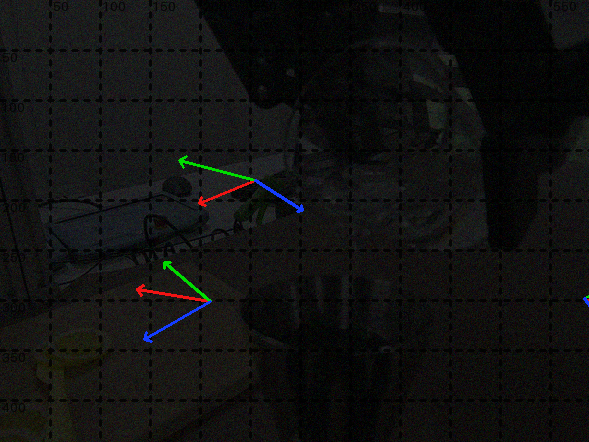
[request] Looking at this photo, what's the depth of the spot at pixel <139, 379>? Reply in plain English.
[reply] The depth of the spot at pixel <139, 379> is 42.2 centimetres.
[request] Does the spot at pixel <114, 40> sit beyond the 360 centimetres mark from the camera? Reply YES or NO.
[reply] NO
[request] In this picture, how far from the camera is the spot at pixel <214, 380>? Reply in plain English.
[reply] The image puts the spot at pixel <214, 380> at a depth of 42.0 centimetres.
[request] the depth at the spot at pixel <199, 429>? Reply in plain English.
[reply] The z-distance from the camera to the spot at pixel <199, 429> is 39.1 centimetres.
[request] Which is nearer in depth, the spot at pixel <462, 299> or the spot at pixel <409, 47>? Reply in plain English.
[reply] Between the spot at pixel <462, 299> and the spot at pixel <409, 47>, the lens is nearest to the spot at pixel <409, 47>.
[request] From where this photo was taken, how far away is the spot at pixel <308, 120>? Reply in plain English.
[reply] The range from the camera to the spot at pixel <308, 120> is 17.8 centimetres.
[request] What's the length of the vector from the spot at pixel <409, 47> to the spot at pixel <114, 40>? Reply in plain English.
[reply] distance from the spot at pixel <409, 47> to the spot at pixel <114, 40> is roughly 265.0 centimetres
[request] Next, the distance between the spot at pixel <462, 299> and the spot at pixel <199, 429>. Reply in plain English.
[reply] The 3D distance between the spot at pixel <462, 299> and the spot at pixel <199, 429> comes to 34.9 centimetres.
